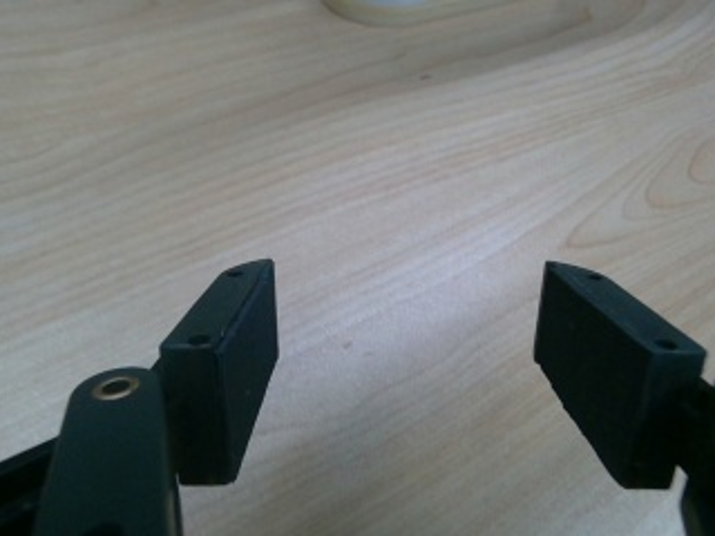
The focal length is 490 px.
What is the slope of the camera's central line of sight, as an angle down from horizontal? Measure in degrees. About 53 deg
